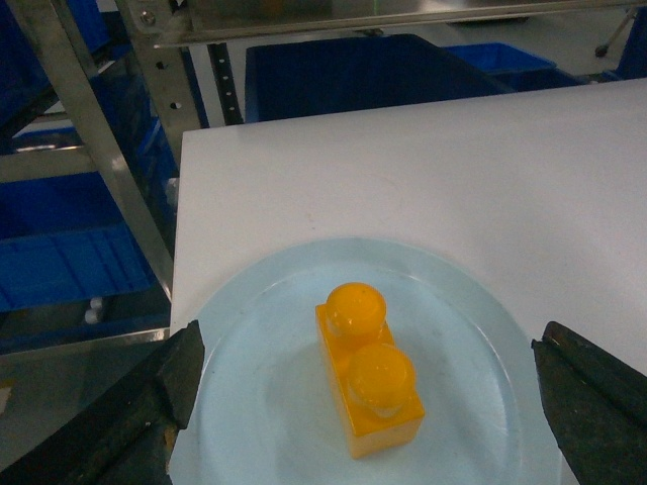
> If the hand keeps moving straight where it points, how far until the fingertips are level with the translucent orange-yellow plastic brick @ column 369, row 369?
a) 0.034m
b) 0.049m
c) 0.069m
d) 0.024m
a
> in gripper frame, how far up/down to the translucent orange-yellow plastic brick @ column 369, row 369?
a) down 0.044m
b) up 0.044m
a
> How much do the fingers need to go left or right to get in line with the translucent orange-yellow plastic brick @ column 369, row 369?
right 0.006m
